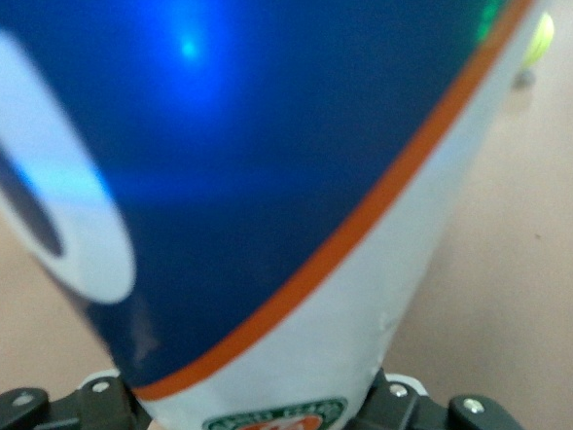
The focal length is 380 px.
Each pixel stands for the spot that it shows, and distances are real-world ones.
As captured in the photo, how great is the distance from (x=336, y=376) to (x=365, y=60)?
50 mm

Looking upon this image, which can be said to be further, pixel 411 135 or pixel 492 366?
pixel 492 366

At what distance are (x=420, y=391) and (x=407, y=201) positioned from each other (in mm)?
88

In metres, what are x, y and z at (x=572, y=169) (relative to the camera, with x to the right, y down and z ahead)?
(0.248, -0.039, 0.326)

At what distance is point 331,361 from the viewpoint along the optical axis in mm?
62

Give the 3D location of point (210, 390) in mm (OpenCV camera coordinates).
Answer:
(-13, 29, 62)

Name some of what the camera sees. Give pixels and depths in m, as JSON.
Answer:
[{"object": "can", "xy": [262, 179], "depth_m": 0.053}]

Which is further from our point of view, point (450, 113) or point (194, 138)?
point (450, 113)

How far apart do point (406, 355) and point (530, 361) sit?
0.235 ft

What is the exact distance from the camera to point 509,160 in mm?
330

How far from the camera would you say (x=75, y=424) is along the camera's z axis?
96 millimetres

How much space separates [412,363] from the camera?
0.207 meters

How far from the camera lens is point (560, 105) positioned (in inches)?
15.58

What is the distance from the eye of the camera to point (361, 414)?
9.8 centimetres

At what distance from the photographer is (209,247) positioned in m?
0.054

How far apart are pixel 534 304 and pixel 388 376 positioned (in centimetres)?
16.3

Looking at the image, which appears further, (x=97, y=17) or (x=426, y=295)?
(x=426, y=295)

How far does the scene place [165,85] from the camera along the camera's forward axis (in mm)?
48
